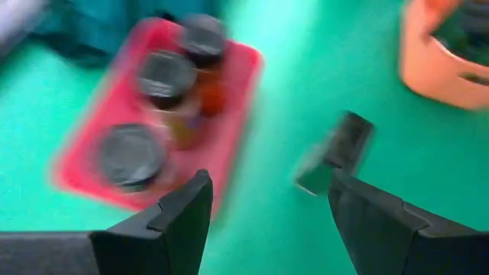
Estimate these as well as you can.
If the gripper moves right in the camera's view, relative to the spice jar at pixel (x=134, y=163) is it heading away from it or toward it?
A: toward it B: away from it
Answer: B
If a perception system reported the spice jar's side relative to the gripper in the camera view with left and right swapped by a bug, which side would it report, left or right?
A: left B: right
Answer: B
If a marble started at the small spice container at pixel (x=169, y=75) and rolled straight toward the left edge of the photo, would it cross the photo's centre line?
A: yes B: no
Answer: B
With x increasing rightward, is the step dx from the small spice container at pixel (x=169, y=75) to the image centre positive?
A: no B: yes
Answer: B
